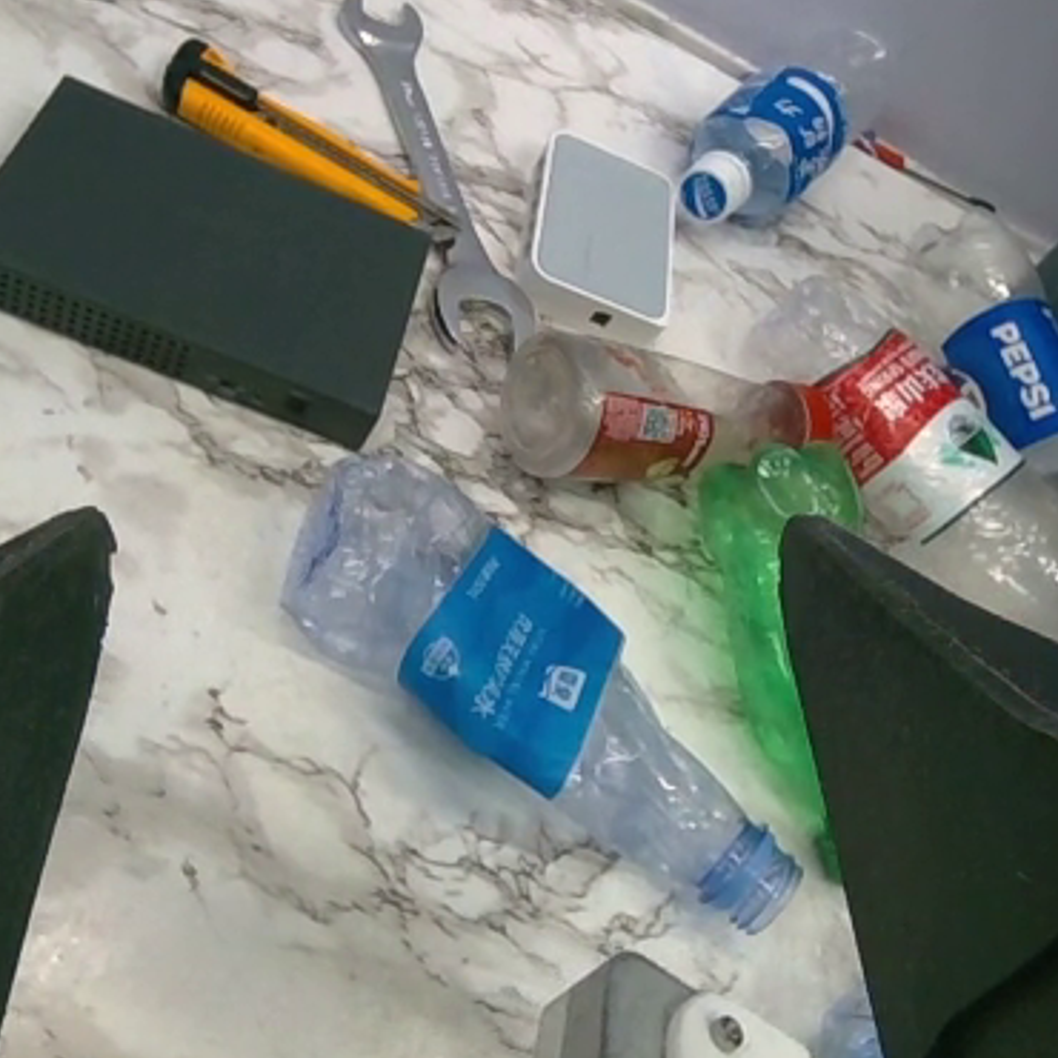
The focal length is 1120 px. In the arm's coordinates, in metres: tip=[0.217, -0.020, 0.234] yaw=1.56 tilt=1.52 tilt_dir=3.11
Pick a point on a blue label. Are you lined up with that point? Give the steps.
Blue label: at (516, 659)
Where the gripper would land, going straight down: (157, 908)
Offset right in the picture ~ 0.094 m
Offset up in the picture ~ 0.077 m
Picture right, in the arm's axes = (cos(yaw), sin(yaw)) = (cos(1.56), sin(1.56)) = (0.011, 1.000)
Picture up, in the arm's axes = (-sin(yaw), cos(yaw)) = (-1.000, 0.011)
Move = offset right * picture right + offset up * picture up = 0.094 * (0.011, 1.000) + 0.077 * (-1.000, 0.011) = (-0.076, 0.095) m
New position = tip + move = (0.217, -0.020) + (-0.076, 0.095) = (0.141, 0.075) m
Distance to move = sqrt((-0.076)**2 + 0.095**2) = 0.122 m
Lined up (within 0.02 m)? 0.122 >= 0.02, so no
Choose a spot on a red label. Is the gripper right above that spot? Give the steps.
Red label: at (644, 418)
Where the gripper would land, going straight down: (157, 908)
Offset right in the picture ~ 0.138 m
Offset up in the picture ~ 0.172 m
Picture right, in the arm's axes = (cos(yaw), sin(yaw)) = (cos(1.56), sin(1.56)) = (0.011, 1.000)
Picture up, in the arm's axes = (-sin(yaw), cos(yaw)) = (-1.000, 0.011)
Move = offset right * picture right + offset up * picture up = 0.138 * (0.011, 1.000) + 0.172 * (-1.000, 0.011) = (-0.170, 0.140) m
New position = tip + move = (0.217, -0.020) + (-0.170, 0.140) = (0.047, 0.120) m
Distance to move = sqrt((-0.170)**2 + 0.140**2) = 0.220 m
Lined up (within 0.02 m)? 0.220 >= 0.02, so no
